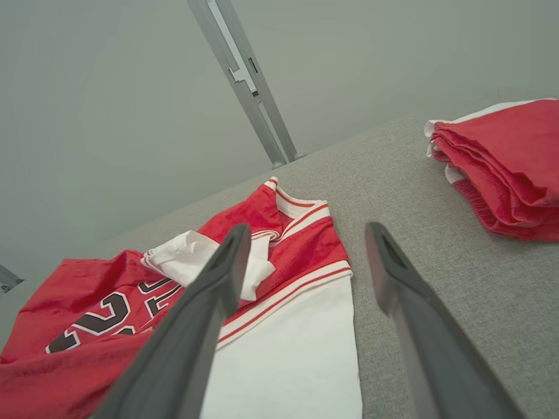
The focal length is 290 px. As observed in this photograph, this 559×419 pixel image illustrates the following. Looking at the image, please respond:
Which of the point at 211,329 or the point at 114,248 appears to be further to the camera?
the point at 114,248

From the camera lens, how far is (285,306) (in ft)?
0.770

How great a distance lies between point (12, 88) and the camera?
672mm

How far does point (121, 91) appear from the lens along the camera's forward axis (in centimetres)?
68.9

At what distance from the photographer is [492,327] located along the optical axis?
17.0 centimetres

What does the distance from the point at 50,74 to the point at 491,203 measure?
87.4cm

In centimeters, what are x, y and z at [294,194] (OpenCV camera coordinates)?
(2.0, -2.0, 37.6)

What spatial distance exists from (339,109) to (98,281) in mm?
625

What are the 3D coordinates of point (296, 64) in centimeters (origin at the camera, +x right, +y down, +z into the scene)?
(3.9, -33.7, 66.5)

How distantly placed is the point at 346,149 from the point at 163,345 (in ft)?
1.325

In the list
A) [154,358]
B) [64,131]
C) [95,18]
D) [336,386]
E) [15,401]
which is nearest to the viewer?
[154,358]

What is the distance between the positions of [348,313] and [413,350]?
156mm

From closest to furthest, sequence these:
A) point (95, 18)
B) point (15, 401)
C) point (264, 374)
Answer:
1. point (264, 374)
2. point (15, 401)
3. point (95, 18)

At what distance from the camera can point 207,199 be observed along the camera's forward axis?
492mm

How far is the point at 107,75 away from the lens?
669 mm

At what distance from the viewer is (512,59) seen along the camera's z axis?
2.030 feet

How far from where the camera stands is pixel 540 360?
0.489ft

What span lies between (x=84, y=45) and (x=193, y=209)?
1.585 feet

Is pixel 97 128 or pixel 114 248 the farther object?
pixel 97 128

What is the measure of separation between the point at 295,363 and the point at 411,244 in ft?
0.434

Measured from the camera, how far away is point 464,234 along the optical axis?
223 millimetres

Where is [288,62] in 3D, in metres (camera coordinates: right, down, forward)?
(0.021, -0.341, 0.663)

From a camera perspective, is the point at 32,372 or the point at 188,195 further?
the point at 188,195
